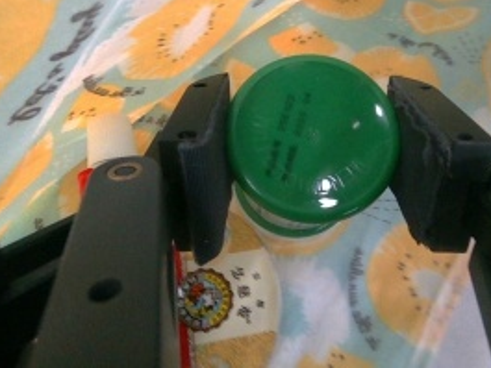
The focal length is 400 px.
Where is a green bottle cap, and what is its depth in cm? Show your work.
Pixel: (312, 141)
Endpoints: (292, 55), (333, 226)
Apparent span = √((333 - 292)² + (226 - 55)²) = 176 px
Real span ≈ 4.4 cm
Distance from the camera = focal length × real span / apparent span = 400 × 4.4 / 176 = 10.0 cm
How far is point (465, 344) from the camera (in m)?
0.144
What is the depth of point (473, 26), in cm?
18.5
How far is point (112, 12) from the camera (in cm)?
18.4
